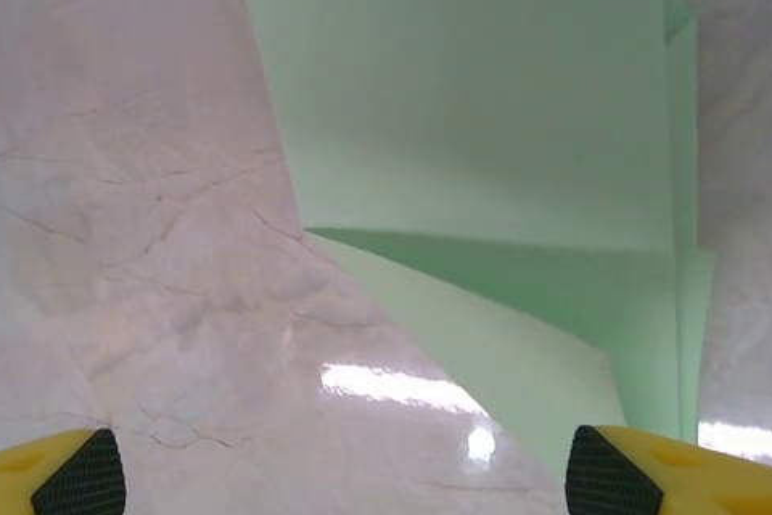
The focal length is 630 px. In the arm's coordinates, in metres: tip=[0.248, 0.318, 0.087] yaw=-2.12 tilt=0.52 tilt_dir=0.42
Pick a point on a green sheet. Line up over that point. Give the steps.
Green sheet: at (475, 42)
Spot straight below the gripper: (454, 328)
Gap right in the picture ≈ 0.004 m
Gap up in the picture ≈ 0.064 m
Picture right, in the arm's axes = (cos(yaw), sin(yaw)) = (cos(-2.12), sin(-2.12)) = (-0.522, -0.853)
Picture up, in the arm's axes = (-sin(yaw), cos(yaw)) = (0.853, -0.522)
Move = gap right × picture right + gap up × picture up = 0.004 × (-0.522, -0.853) + 0.064 × (0.853, -0.522) = (0.053, -0.037) m
New position = tip + move = (0.248, 0.318) + (0.053, -0.037) = (0.301, 0.281) m
Distance to move = √(0.053² + (-0.037)²) = 0.065 m
Lined up before the move (within 0.02 m)? 0.065 ≥ 0.02, so no
